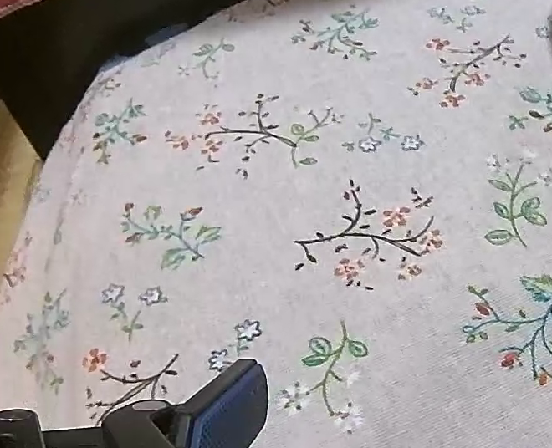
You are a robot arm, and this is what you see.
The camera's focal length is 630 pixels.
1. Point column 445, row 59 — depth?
That's 29.3 cm.
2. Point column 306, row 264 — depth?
That's 23.8 cm.
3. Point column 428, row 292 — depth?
That's 21.4 cm.
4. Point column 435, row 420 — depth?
That's 18.5 cm.
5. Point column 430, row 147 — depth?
That's 25.8 cm.
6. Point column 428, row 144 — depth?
That's 25.9 cm.
